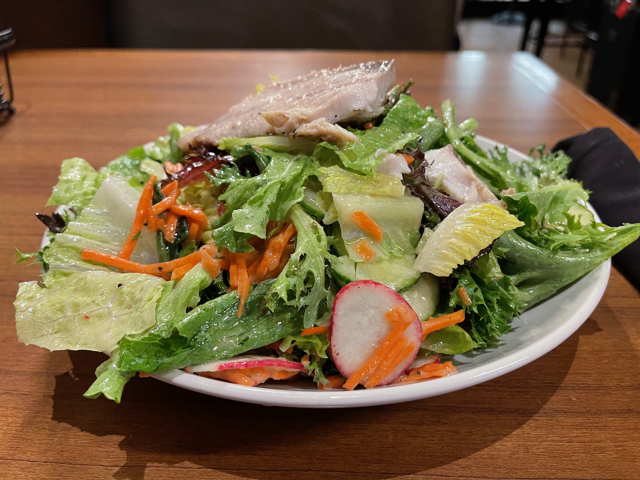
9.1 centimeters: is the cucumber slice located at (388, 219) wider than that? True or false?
False.

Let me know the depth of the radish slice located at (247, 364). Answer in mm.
Approx. 273 millimeters.

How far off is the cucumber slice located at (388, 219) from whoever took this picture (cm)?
Approx. 31.1 centimeters.

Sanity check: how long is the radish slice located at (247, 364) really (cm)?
Approx. 5.0 centimeters.

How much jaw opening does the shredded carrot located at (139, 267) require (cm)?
Approx. 0.4 centimeters.

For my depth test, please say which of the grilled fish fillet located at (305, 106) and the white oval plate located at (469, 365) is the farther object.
The grilled fish fillet.

